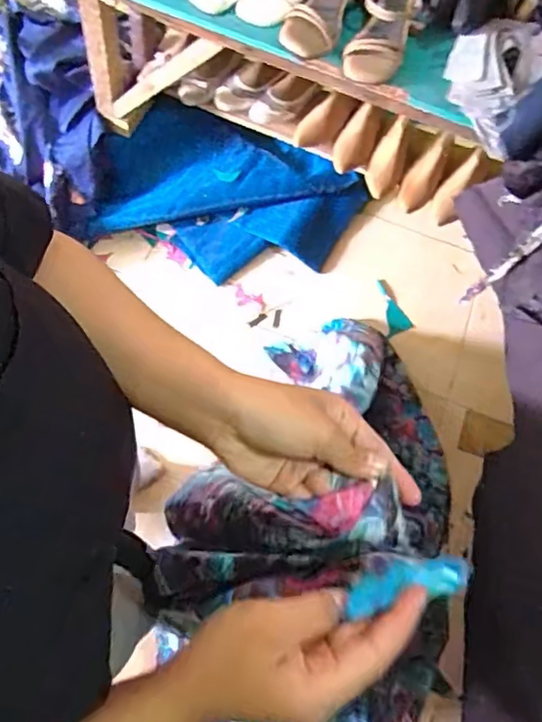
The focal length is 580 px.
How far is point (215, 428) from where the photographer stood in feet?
1.12

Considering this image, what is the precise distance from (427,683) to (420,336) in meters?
0.81

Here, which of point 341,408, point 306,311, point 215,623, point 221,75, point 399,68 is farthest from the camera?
point 306,311

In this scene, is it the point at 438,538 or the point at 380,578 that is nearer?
the point at 380,578

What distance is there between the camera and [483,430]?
4.447 ft

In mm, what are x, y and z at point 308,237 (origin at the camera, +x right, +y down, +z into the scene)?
(96, -318, 1452)

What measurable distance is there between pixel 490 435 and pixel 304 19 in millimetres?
967

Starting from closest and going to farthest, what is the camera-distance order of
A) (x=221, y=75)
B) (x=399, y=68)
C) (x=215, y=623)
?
1. (x=215, y=623)
2. (x=399, y=68)
3. (x=221, y=75)

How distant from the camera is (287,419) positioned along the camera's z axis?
32.9cm

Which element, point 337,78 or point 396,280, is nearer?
point 337,78

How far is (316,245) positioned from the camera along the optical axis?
1.45m

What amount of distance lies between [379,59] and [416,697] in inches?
46.98

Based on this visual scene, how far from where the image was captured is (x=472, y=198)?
1.04 metres

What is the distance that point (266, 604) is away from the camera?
0.31 metres

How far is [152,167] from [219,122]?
204mm

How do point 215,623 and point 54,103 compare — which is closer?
point 215,623

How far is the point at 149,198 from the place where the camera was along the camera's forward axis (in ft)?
4.61

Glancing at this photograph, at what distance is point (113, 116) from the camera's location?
4.164ft

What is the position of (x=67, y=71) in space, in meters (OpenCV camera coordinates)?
(-0.480, -0.683, 1.280)

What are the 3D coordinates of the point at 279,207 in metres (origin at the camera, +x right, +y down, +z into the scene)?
(0.022, -0.394, 1.441)

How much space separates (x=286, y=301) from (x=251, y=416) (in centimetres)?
112.2

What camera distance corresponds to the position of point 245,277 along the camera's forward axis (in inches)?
56.56

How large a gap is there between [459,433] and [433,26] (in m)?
0.87
